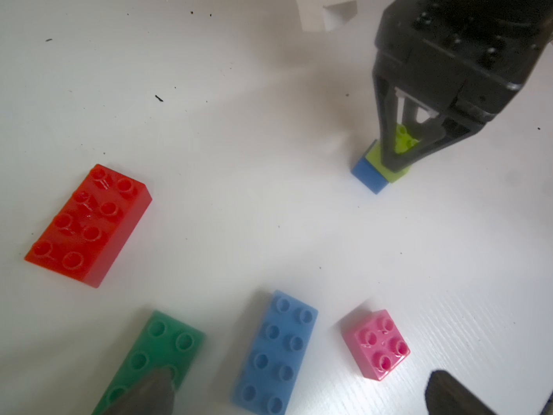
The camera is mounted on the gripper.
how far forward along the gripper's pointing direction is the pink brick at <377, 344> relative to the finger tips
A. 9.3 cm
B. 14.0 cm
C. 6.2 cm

C

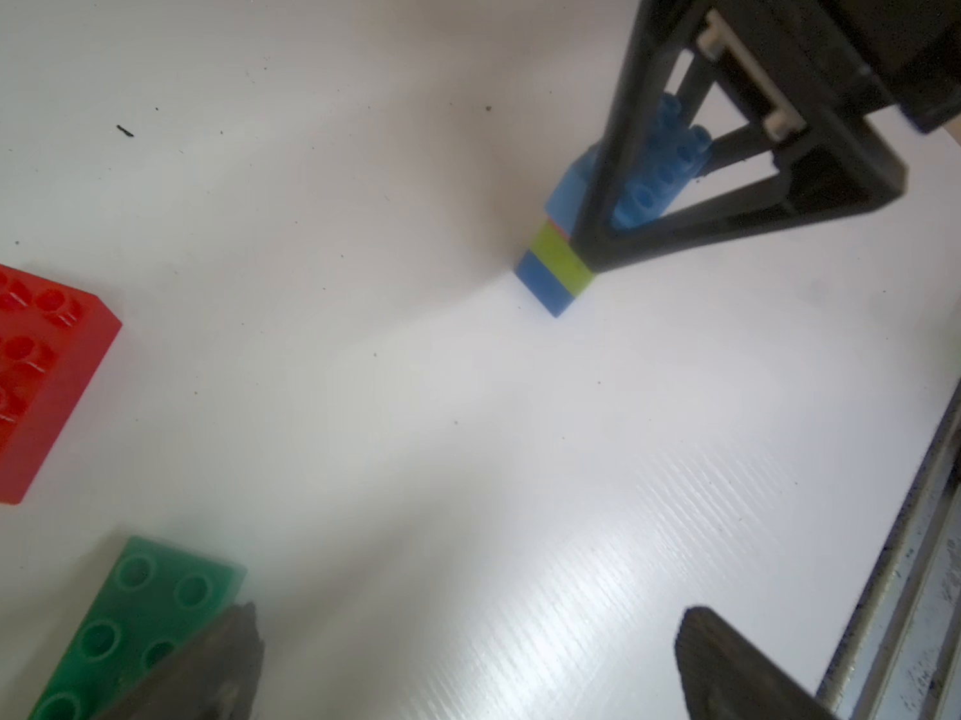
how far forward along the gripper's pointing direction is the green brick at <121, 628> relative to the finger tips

1.3 cm

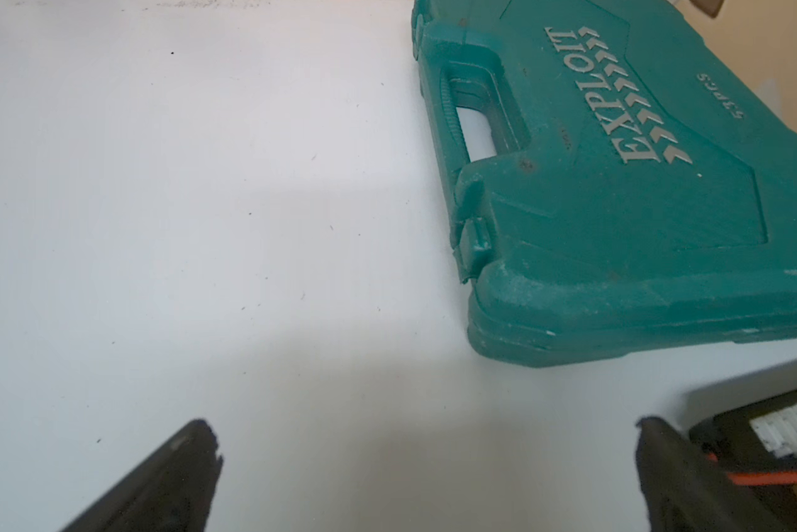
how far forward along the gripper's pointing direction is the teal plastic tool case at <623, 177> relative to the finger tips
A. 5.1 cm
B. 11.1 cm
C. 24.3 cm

B

